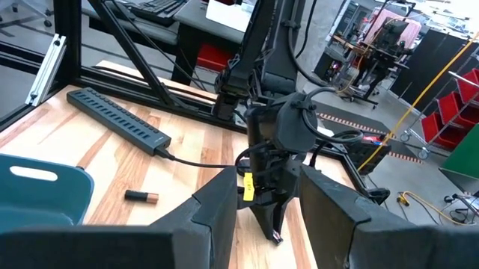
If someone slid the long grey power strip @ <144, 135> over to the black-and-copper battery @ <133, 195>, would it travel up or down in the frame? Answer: down
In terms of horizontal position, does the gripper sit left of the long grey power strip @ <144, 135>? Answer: no
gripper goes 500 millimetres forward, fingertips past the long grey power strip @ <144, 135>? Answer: yes
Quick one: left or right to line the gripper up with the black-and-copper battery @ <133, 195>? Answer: left
